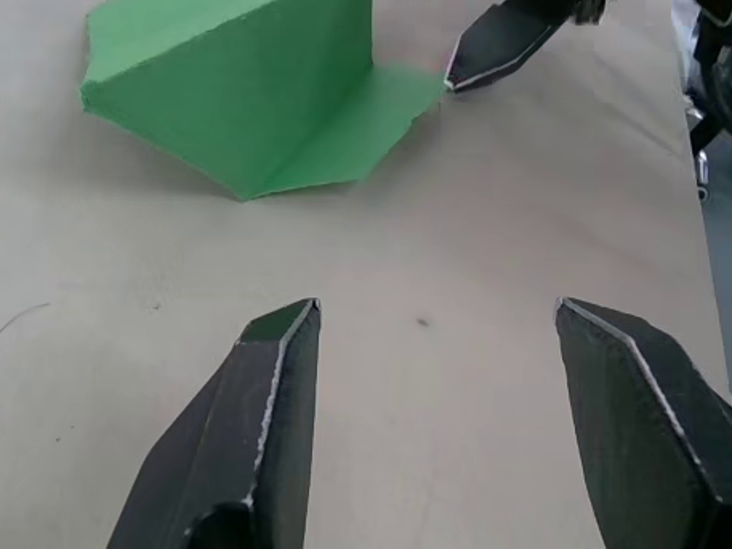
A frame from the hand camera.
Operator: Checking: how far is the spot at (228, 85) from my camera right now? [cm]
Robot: ~17.5cm.
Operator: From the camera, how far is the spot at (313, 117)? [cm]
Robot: ~21.5cm.
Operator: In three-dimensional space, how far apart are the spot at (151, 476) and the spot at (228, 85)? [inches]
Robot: ~5.3in.
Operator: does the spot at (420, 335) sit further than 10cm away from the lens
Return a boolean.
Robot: True
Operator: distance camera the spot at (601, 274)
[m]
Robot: ~0.226m.
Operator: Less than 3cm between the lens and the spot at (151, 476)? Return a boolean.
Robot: False
